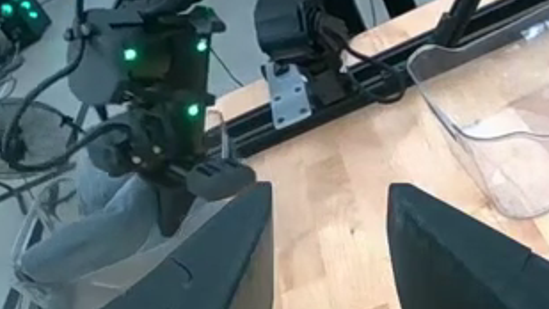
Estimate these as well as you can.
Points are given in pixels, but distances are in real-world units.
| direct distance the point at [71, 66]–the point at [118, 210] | 17.8 centimeters |
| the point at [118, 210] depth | 58.0 centimeters |
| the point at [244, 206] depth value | 9.3 centimeters |
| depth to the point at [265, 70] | 85.9 centimeters |
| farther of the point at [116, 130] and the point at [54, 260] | The point at [54, 260] |
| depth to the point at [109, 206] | 58.3 centimeters |
